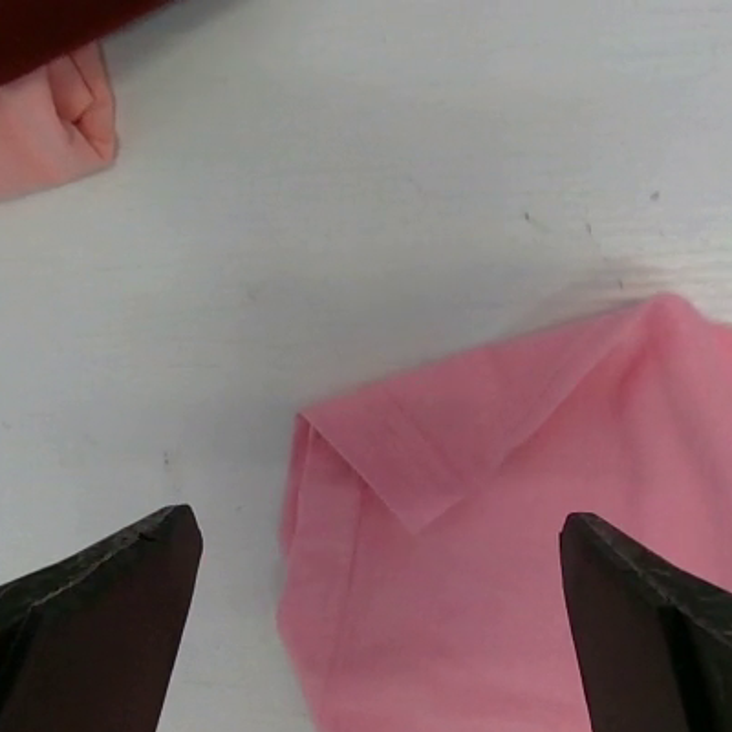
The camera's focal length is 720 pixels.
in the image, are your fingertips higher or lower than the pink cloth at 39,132 lower
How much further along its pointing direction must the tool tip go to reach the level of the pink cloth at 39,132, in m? 0.136 m
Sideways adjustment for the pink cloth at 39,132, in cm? 11.0 cm to the left
